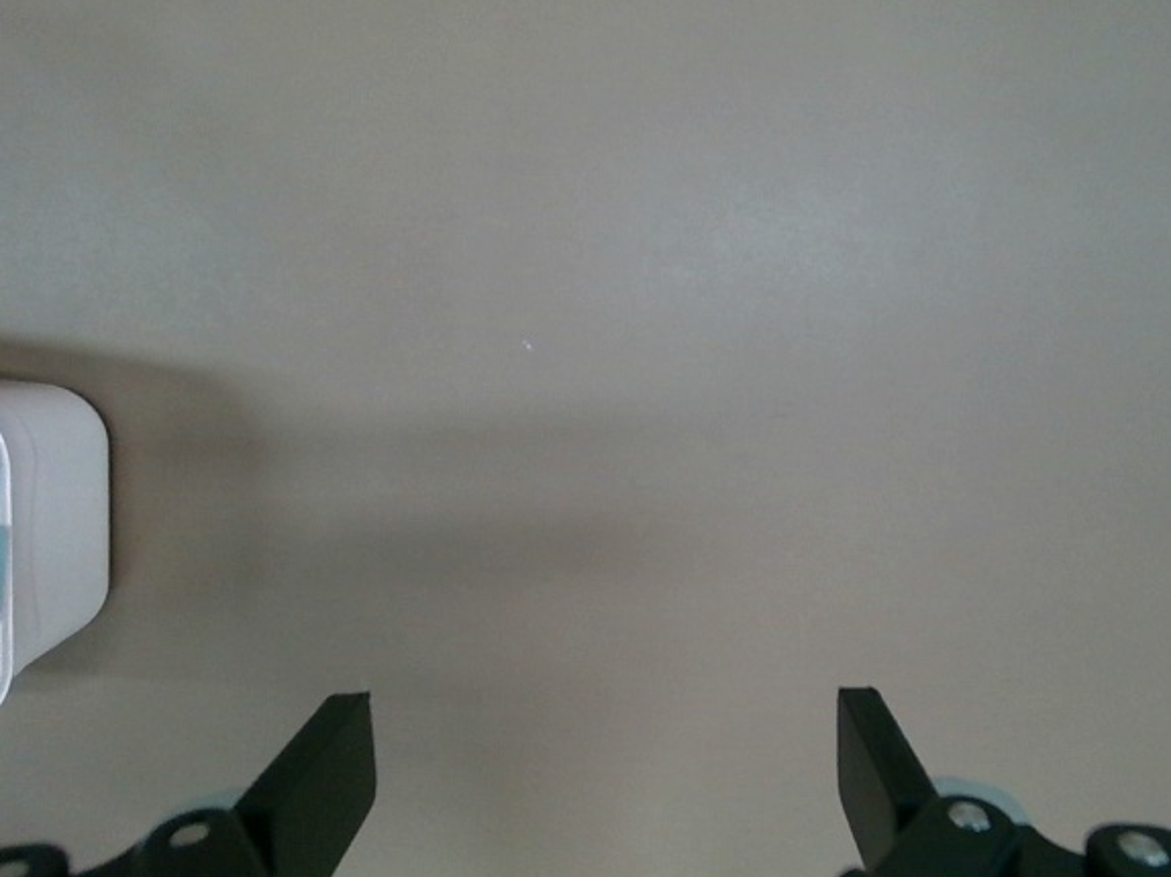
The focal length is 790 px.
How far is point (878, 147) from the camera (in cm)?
58.0
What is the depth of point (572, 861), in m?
0.652
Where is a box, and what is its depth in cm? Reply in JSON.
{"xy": [52, 517], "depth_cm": 52.4}
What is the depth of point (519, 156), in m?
0.581
